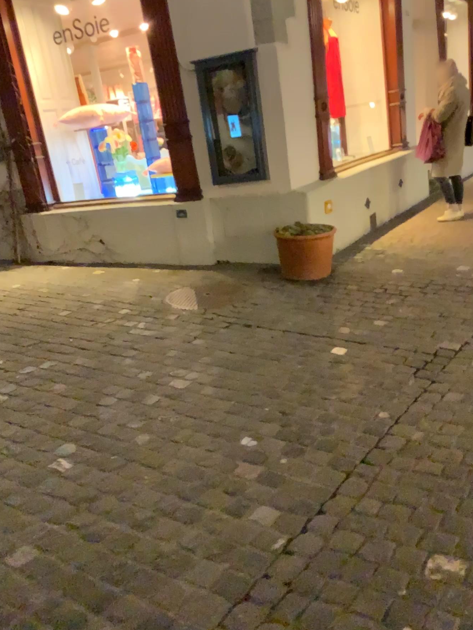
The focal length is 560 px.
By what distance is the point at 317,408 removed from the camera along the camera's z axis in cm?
269

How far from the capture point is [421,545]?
1755 millimetres

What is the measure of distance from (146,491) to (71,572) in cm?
43

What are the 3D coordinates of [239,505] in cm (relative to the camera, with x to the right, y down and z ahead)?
(1, 70, 207)

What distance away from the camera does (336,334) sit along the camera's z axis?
138 inches

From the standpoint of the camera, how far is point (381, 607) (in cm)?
157

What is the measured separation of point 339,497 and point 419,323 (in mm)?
1792

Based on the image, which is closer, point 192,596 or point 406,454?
point 192,596

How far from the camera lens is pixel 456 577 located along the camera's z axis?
1.61 metres

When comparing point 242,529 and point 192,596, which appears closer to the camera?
point 192,596

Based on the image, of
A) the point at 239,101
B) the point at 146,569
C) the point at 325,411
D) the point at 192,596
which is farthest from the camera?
the point at 239,101

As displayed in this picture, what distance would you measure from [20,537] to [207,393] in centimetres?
117

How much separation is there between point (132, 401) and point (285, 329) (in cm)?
120

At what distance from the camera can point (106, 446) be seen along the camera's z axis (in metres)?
2.54

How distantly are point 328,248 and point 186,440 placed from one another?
8.62ft

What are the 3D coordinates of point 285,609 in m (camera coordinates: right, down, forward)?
(0.14, 0.85, 1.61)

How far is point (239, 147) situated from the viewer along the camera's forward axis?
4947 mm

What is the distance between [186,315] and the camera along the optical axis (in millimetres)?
4133

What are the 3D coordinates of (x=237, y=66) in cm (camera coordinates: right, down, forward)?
(1, -212, 474)

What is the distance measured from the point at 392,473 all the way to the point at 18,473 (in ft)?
5.10

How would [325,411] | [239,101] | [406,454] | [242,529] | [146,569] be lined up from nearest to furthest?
[146,569] → [242,529] → [406,454] → [325,411] → [239,101]

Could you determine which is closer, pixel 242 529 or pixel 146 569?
pixel 146 569

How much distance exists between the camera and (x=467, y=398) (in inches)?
103
